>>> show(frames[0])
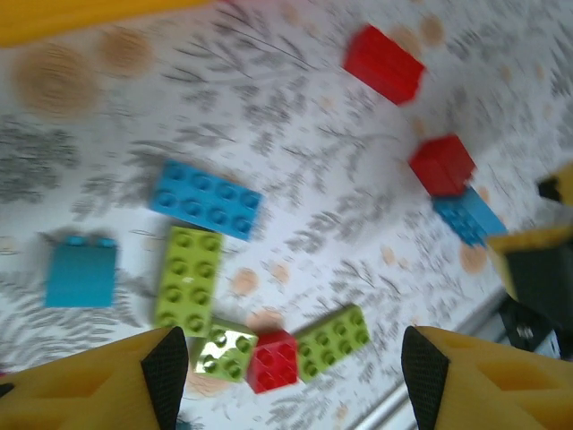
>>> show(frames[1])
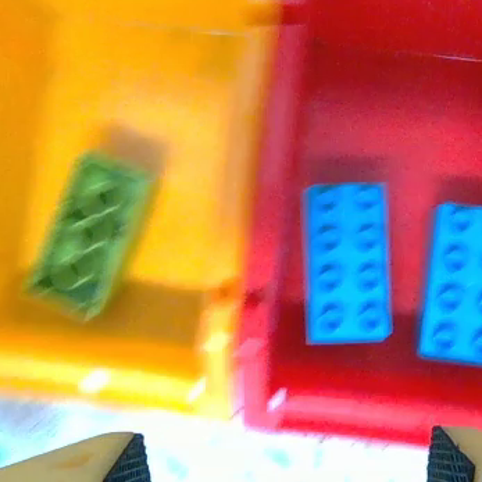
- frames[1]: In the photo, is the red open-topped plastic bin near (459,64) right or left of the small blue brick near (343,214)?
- right
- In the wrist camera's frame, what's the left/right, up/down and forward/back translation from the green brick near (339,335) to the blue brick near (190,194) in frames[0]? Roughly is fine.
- 10 centimetres left / 10 centimetres up / 5 centimetres back
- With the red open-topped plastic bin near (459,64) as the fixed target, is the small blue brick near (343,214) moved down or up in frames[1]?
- up
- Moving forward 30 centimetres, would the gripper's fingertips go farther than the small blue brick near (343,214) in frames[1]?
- yes
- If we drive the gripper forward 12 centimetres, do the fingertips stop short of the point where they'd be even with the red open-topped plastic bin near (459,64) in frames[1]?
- yes
